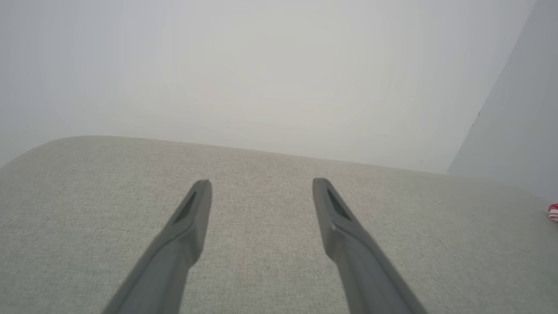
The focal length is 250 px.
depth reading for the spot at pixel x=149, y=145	0.45 metres
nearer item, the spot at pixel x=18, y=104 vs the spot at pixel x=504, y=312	The spot at pixel x=504, y=312
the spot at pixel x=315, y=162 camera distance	0.50 metres
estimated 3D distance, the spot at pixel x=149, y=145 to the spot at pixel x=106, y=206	0.18 metres
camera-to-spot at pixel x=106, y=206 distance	0.29 metres
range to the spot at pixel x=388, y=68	0.65 metres
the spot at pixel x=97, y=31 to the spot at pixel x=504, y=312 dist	0.82 metres
